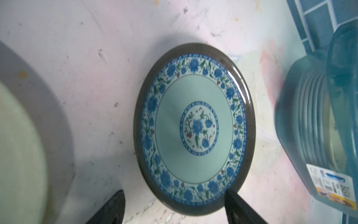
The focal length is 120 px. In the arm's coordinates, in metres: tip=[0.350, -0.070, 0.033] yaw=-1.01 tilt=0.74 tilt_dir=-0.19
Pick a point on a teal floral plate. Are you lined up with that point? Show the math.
Teal floral plate: at (193, 128)
Where the gripper would land, going straight down: (167, 184)
Gap right in the image ≈ 0.033 m
Gap up in the image ≈ 0.044 m
Image right, in the arm's axes = (cos(yaw), sin(yaw)) = (cos(-1.01), sin(-1.01)) = (0.532, -0.847)
Image up, in the arm's axes = (-sin(yaw), cos(yaw)) = (0.847, 0.532)
Move = gap right × image right + gap up × image up = 0.033 × (0.532, -0.847) + 0.044 × (0.847, 0.532) = (0.055, -0.005) m
New position = tip + move = (0.350, -0.070) + (0.055, -0.005) = (0.405, -0.075) m
Length of the move = √(0.055² + (-0.005)²) = 0.055 m
Lined up (within 0.02 m)? 0.055 ≥ 0.02, so no
